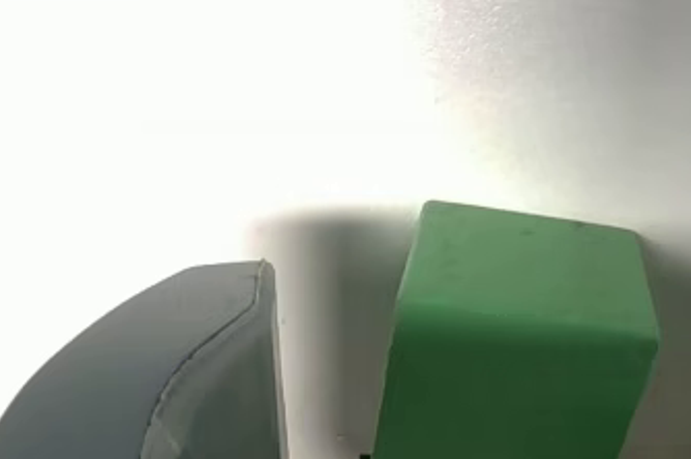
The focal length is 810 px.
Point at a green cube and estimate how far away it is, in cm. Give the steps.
Location: (526, 323)
Edges: (392, 341), (645, 383)
Apparent size = sqrt((645 - 392)**2 + (383 - 341)**2) = 256 px
True size ~ 3.9 cm
Distance from the camera = focal length * true size / apparent size = 810 * 3.9 / 256 = 12.3 cm
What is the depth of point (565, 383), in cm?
12.8
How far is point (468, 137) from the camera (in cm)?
15.1
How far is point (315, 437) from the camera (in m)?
0.199
